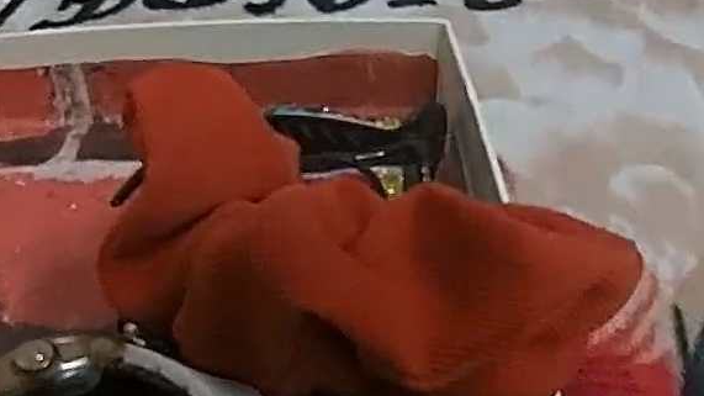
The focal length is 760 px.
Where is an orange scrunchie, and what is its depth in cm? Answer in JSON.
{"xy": [439, 305], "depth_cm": 10.7}
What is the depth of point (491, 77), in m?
0.253
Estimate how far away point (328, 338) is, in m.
0.107
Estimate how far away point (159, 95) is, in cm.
13.6
